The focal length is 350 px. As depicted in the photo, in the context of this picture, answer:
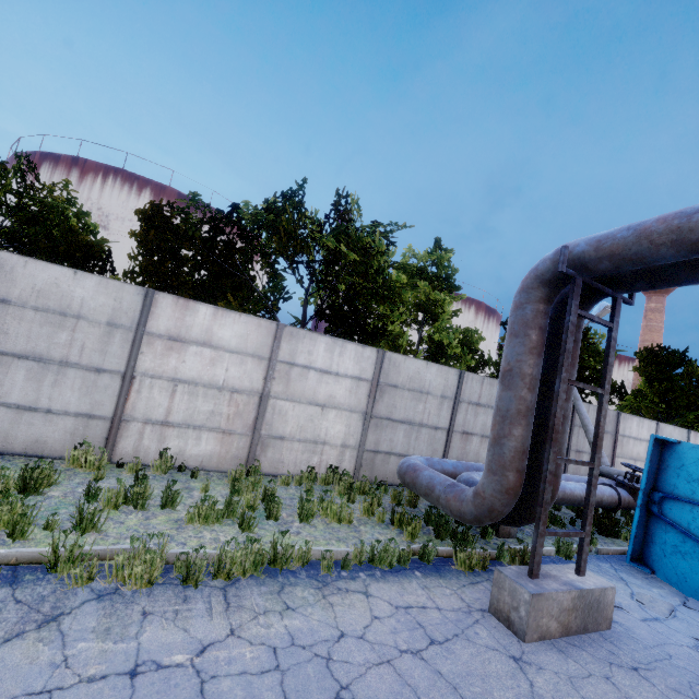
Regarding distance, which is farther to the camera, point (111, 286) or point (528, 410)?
point (111, 286)

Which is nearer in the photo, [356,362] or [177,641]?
[177,641]

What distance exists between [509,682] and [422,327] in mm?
15441

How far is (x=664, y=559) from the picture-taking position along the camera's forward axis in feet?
23.1

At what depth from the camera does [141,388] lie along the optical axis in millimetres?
7484

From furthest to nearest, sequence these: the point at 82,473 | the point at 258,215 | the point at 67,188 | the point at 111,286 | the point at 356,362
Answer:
1. the point at 67,188
2. the point at 258,215
3. the point at 356,362
4. the point at 111,286
5. the point at 82,473

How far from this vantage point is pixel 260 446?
851 cm

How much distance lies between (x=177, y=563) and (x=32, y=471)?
332 centimetres

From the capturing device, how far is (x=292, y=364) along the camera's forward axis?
884 cm

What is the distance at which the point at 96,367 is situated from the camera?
23.5ft

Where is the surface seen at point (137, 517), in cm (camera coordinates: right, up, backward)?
(-323, -255, -531)

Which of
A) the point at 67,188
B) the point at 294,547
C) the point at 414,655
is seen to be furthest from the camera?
the point at 67,188

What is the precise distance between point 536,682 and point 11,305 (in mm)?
9846

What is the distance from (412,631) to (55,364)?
7.71 meters

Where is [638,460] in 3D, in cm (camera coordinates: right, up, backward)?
(1244, -478, -1505)

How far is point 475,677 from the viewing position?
3.52 meters

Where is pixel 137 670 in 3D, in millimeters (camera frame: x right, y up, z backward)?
(-1736, -2619, -2855)

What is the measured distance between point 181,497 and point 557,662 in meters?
5.56

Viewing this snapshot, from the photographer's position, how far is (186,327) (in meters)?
7.84

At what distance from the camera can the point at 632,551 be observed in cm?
750

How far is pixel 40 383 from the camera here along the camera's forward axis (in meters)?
6.79

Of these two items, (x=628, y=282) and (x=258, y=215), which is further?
(x=258, y=215)

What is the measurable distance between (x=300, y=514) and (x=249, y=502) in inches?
37.8
